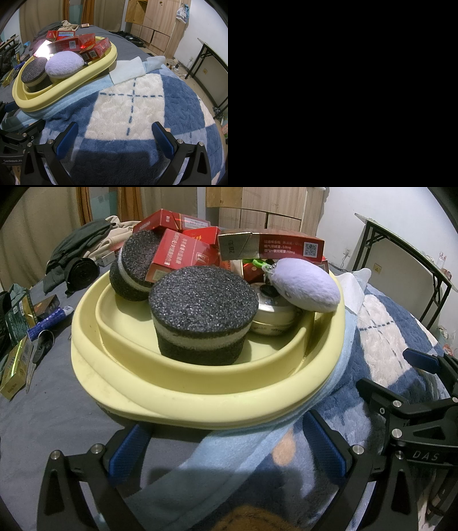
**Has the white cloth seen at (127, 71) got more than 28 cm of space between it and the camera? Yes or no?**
No.

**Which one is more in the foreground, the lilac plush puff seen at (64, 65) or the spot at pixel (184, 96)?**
That would be the lilac plush puff seen at (64, 65).

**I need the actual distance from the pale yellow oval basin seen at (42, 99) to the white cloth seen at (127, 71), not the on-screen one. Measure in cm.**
My estimate is 14.9 cm.

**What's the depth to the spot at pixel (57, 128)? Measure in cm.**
I'd estimate 9.5 cm.

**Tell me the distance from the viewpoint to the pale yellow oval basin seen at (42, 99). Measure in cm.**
Approximately 8.6 cm.

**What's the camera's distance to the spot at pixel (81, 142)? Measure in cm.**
It's roughly 8.7 cm from the lens.

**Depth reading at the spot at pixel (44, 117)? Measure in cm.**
The spot at pixel (44, 117) sits about 9.5 cm away.

